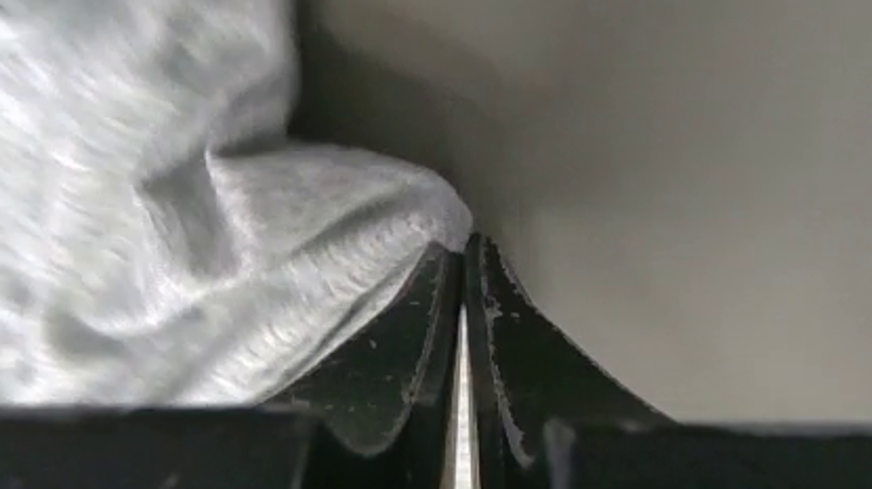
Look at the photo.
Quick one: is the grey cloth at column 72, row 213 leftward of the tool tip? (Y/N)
Y.
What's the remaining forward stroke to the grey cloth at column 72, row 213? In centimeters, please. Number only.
2.1
